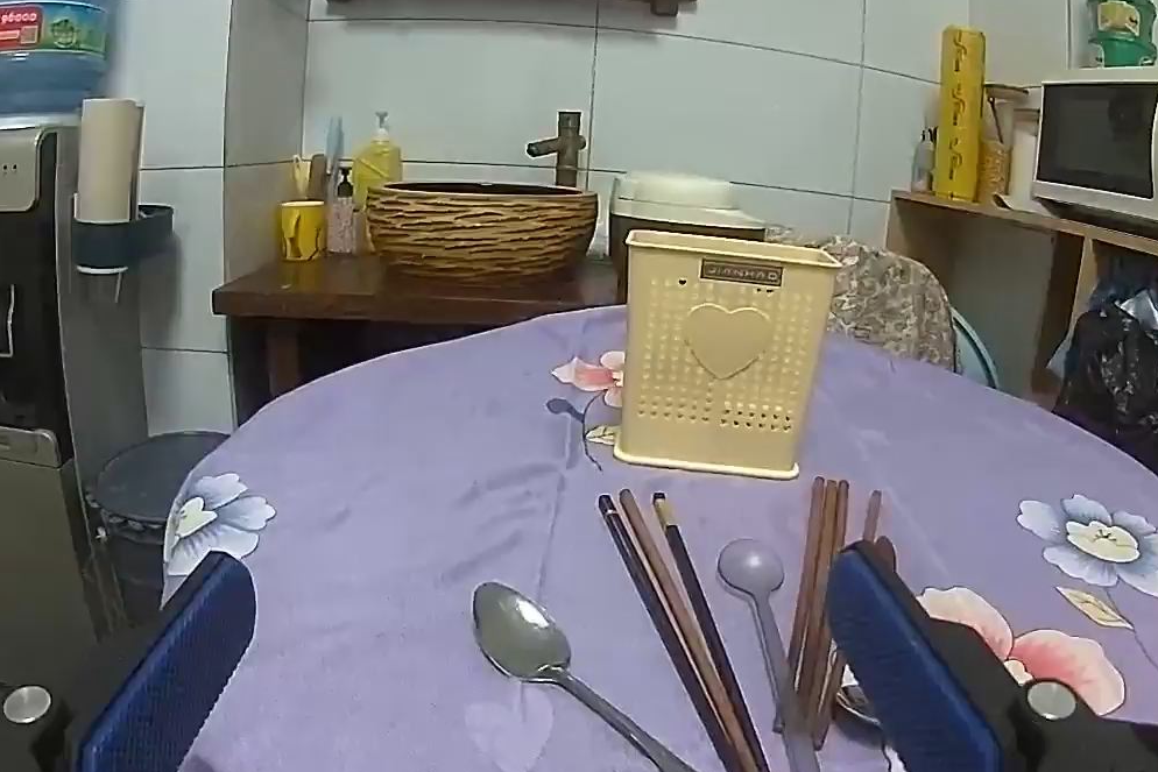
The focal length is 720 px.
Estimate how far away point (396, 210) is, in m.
1.040
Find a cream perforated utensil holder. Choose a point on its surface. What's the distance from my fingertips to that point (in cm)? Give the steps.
Where the fingertips would meet: pixel (538, 535), depth ≈ 13.1 cm
Cream perforated utensil holder: pixel (722, 316), depth ≈ 45.0 cm
Forward = object depth - fingertip depth = 45.0 - 13.1 = 31.9 cm
Right of the fingertips ≈ 11.8 cm
Down from the fingertips ≈ -5.6 cm
Distance = √(forward² + right² + down²) = √(31.9² + 11.8² + (-5.6)²) = 34.5 cm
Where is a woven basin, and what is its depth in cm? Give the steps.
Position in the image: (470, 232)
Opposite edges: (480, 278), (482, 183)
Size in pixels = √((482 - 480)² + (278 - 183)²) = 95 px
Physical size ≈ 14.0 cm
Depth = focal length × physical size / size in pixels = 720 × 14.0 / 95 = 106.1 cm
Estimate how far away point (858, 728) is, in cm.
24.5
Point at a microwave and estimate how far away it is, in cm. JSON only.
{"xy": [1130, 142], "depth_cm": 79.2}
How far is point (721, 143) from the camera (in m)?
1.411
